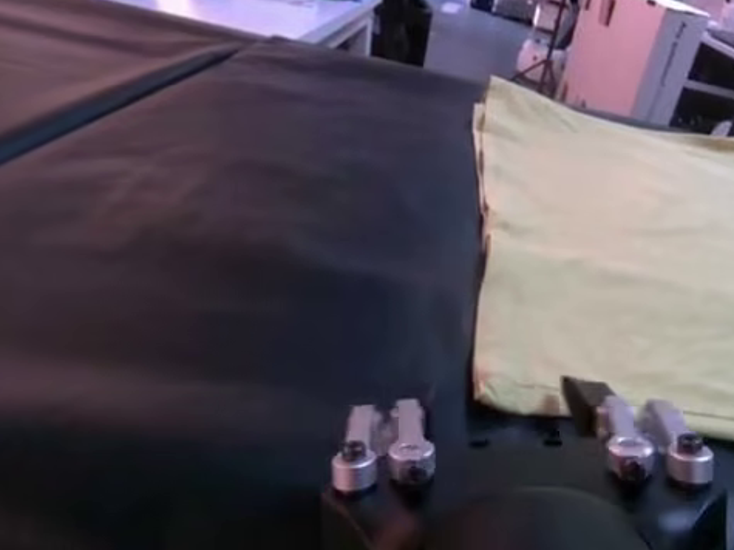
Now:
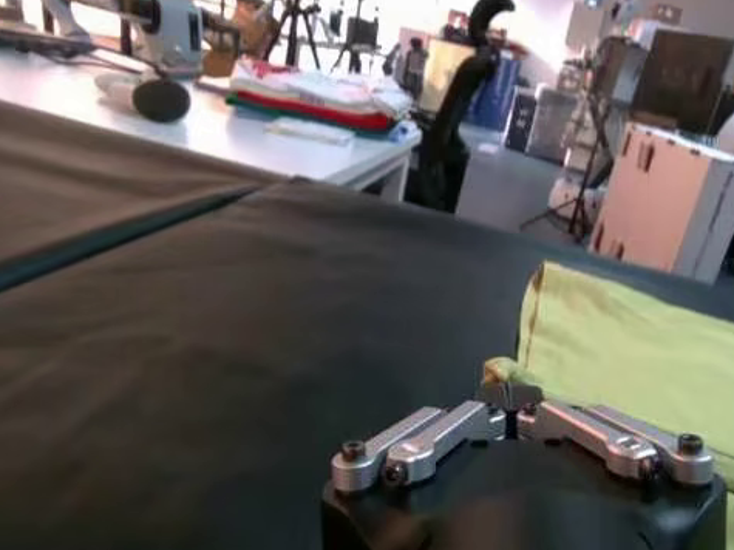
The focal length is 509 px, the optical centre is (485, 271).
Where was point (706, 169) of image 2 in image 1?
[660, 19]
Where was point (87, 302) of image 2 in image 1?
[150, 131]
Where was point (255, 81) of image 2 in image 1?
out of view
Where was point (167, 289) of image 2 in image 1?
[203, 123]
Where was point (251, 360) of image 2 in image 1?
[281, 166]
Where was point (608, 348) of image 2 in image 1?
[544, 161]
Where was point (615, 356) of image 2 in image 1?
[549, 165]
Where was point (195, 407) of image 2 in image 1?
[253, 191]
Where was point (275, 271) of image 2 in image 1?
[280, 110]
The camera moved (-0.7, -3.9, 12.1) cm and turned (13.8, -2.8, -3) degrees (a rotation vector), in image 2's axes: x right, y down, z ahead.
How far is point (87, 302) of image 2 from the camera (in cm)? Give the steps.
In image 1: (150, 131)
Lens distortion: small
Without the rotation = (150, 131) rotated by (-13.8, 2.8, 3) degrees = (201, 244)
Parallax in x = 201 - 87 = 114 px
Pixels from centre = 201 - 485 = -284 px
Depth = (focal length * move right - pixels from centre * move ahead) / parallax = (509 * (-0.7) - (-284) * 12.1) / 114 = (-356.3 - (-3436.4)) / 114 = 3080.1 / 114 = 27.0 cm
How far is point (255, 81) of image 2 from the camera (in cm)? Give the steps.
In image 1: out of view, so can't triangulate
Depth: about 82.6 cm
